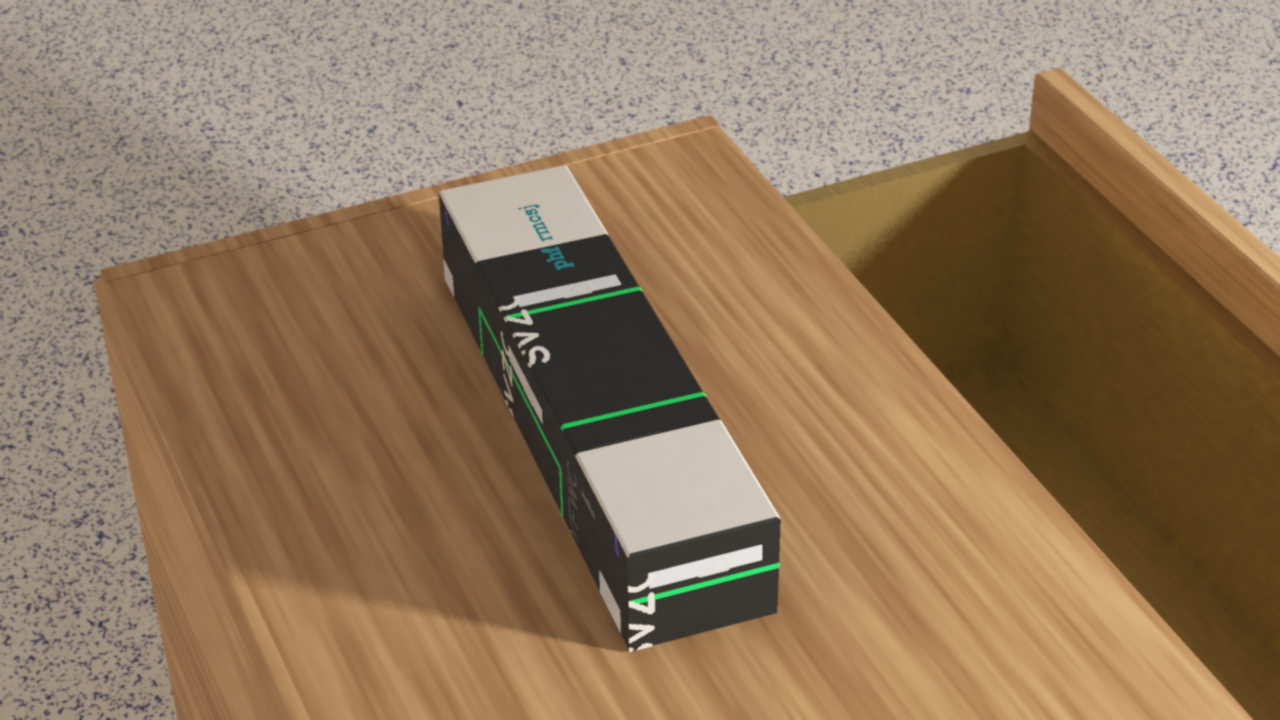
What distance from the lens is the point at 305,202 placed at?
1378 mm

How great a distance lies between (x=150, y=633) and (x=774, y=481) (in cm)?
47.5

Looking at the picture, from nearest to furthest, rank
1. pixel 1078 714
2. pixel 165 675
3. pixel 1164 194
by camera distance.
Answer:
pixel 1078 714
pixel 1164 194
pixel 165 675

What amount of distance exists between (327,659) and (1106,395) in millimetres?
388

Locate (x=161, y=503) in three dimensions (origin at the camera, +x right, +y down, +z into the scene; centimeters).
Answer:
(-16.3, 4.9, 79.2)

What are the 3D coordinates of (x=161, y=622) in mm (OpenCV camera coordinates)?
(-184, 101, 896)

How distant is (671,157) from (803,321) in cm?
11.0

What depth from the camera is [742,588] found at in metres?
0.659

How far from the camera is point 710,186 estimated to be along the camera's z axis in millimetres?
845

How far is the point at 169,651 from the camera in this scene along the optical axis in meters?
0.897

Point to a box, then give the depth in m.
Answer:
(610,411), 0.684 m

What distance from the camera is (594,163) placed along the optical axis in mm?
857

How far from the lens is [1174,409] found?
0.879m

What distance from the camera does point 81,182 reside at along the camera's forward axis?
1.397 m

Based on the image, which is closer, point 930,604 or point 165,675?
point 930,604

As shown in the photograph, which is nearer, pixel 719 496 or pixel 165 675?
pixel 719 496

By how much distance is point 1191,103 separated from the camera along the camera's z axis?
1.454 metres

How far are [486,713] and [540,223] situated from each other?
186mm
